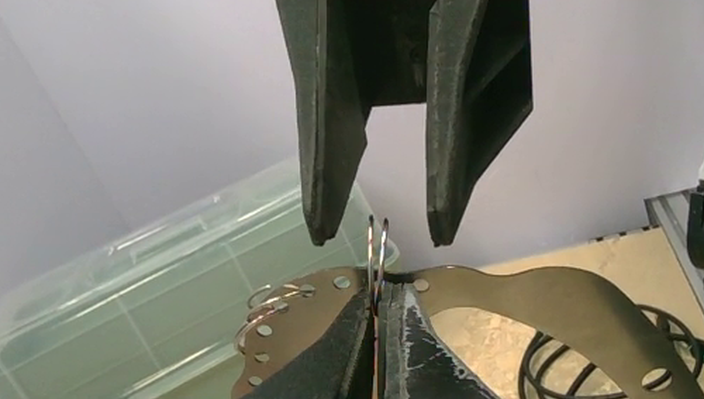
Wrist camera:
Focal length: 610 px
1. how far away is the spot at <145, 155> from the camera in this shot
896 millimetres.
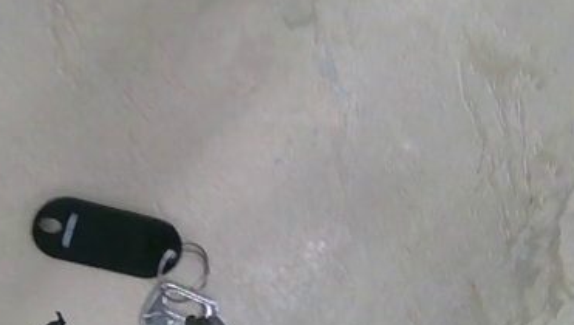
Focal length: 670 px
2. how far away is the spot at <3, 273> from the camera in this shot
197 millimetres.
